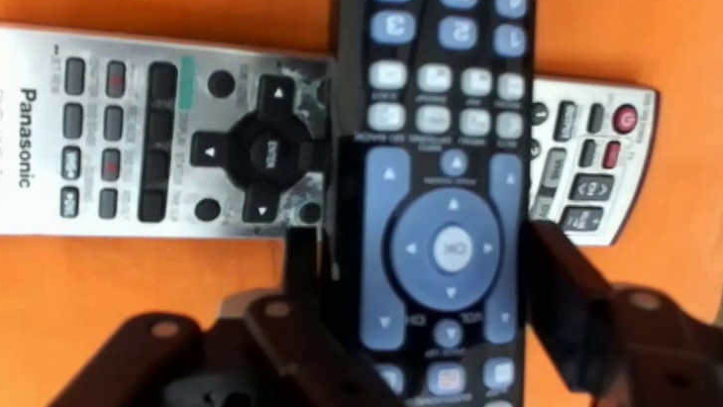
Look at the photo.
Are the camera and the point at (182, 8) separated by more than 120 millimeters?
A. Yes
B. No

A

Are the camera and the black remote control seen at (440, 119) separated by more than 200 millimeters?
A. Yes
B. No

B

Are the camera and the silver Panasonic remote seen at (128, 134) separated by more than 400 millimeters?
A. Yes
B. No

B

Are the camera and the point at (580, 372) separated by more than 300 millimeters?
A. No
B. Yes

A

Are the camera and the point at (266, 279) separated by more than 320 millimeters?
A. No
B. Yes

A

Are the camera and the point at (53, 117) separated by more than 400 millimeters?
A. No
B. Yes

A

